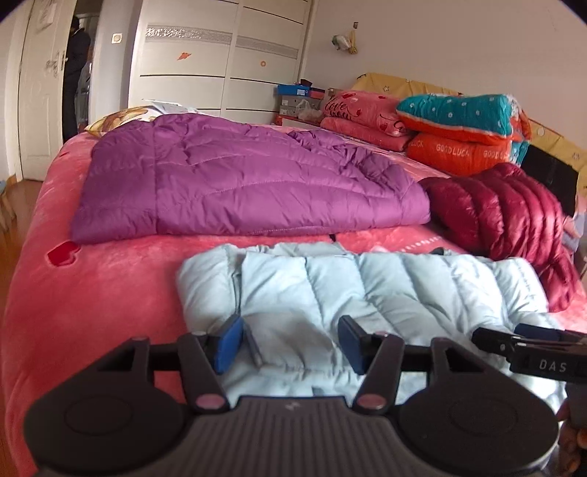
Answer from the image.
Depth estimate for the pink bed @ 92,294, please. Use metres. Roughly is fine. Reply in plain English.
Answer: Relative to the camera, the pink bed @ 92,294 sits at a depth of 0.19 metres.
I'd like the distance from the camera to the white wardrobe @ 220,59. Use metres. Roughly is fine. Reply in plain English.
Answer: In this image, the depth of the white wardrobe @ 220,59 is roughly 1.82 metres.
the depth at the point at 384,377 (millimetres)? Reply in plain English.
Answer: The point at 384,377 is at a depth of 70 millimetres.
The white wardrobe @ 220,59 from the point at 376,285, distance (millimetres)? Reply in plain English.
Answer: As the crow flies, the white wardrobe @ 220,59 to the point at 376,285 is 2442 millimetres.
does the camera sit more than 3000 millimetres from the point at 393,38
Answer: no
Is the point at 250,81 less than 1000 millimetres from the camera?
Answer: no
